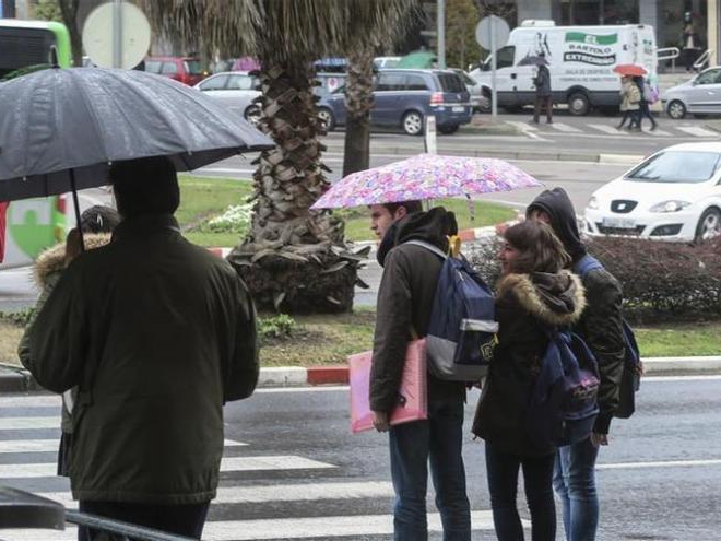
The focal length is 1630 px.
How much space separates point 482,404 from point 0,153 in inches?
101

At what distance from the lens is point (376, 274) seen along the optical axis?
2046 centimetres

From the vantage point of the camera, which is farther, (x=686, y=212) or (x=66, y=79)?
(x=686, y=212)

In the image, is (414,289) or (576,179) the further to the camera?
(576,179)

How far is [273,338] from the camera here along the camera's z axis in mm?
13818

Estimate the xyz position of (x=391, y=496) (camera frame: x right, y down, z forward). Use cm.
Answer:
(17, 122, 882)

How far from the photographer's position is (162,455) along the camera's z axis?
4.59 metres

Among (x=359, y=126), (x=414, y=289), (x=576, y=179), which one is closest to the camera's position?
(x=414, y=289)

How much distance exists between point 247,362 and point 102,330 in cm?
49

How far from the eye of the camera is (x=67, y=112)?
4772 mm

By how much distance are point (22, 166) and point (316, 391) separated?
8.12 meters

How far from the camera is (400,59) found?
49.2 metres

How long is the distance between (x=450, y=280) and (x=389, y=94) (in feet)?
114

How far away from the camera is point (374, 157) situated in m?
35.0

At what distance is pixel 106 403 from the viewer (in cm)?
461

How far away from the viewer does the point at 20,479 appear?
9088 millimetres

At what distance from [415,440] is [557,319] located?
2.46ft

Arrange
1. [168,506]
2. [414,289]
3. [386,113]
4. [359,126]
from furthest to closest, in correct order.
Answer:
1. [386,113]
2. [359,126]
3. [414,289]
4. [168,506]

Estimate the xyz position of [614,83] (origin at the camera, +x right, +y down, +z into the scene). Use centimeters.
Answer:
(713, -525, 4590)

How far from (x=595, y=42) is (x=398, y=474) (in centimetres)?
3988

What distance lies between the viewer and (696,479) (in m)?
9.44

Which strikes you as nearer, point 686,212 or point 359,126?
point 686,212

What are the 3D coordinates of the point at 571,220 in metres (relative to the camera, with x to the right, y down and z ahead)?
(0.90, -0.21, 6.93)
